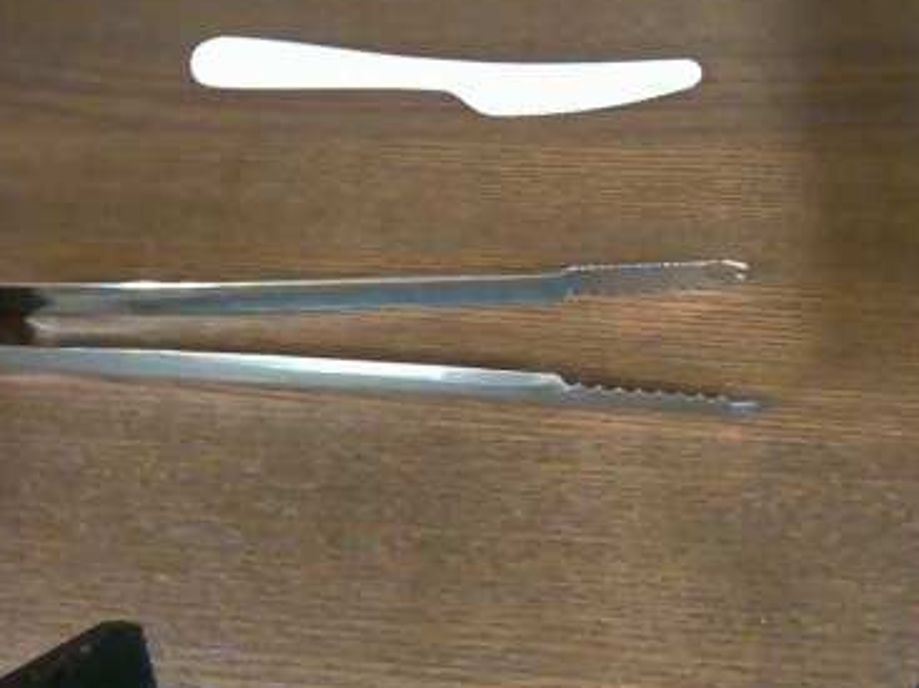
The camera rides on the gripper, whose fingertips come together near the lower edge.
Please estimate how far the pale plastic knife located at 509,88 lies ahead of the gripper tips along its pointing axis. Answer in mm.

210 mm ahead.

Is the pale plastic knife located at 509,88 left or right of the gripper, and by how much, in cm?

Estimate: 1.1 cm left.

